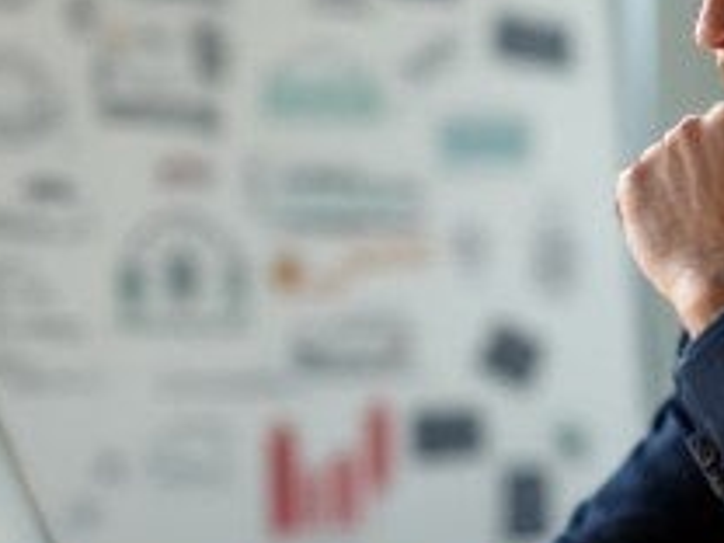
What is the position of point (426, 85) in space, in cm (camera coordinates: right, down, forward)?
(10, -28, 453)

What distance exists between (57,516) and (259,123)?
0.65 metres

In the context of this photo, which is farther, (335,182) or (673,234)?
(335,182)

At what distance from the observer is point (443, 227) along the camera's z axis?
14.9 ft

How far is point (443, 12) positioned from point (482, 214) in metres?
0.31

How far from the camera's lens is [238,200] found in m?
4.34

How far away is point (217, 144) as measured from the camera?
433 cm

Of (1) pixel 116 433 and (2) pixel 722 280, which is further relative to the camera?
(1) pixel 116 433

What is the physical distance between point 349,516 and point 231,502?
0.20 meters

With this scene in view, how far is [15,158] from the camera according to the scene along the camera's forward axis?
4138 millimetres

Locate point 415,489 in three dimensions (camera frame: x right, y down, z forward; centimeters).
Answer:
(8, 32, 447)

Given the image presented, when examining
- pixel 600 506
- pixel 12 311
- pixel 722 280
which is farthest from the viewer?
pixel 12 311

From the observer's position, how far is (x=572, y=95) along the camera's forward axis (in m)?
4.68

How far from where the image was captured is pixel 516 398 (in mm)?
4597

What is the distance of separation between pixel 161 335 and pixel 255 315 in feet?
0.54

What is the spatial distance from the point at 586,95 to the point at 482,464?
23.8 inches

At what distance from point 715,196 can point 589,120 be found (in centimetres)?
291

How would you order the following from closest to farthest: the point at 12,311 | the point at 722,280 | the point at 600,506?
the point at 722,280
the point at 600,506
the point at 12,311

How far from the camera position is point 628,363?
472 cm

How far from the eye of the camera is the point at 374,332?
445 cm

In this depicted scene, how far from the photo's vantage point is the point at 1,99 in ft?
13.6

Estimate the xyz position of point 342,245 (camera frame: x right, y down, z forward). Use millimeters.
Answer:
(-28, -38, 4440)

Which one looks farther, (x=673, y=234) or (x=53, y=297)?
(x=53, y=297)
